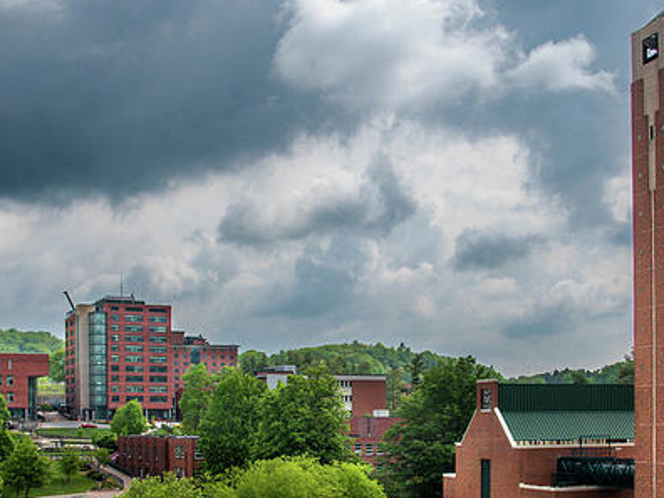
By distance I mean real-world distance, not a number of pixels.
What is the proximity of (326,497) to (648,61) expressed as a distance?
113 ft

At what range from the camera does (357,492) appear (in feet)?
233

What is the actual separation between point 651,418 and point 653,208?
1199cm

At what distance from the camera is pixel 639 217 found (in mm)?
58738

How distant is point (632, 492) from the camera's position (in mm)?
57844

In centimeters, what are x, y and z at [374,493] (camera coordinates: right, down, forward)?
(311, 1784, 7092)

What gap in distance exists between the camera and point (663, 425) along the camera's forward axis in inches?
2168

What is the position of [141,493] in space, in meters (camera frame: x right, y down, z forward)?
(-9.94, 12.80, 50.65)

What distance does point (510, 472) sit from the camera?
5971cm

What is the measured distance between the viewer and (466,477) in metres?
65.1

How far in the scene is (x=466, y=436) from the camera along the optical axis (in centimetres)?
6549

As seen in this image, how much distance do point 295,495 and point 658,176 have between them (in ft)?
104

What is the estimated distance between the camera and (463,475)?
215 feet

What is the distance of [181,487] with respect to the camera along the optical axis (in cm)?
5116

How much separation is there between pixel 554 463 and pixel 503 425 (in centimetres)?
381

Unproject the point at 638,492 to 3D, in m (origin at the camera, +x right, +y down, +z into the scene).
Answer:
(17.26, 13.76, 55.41)
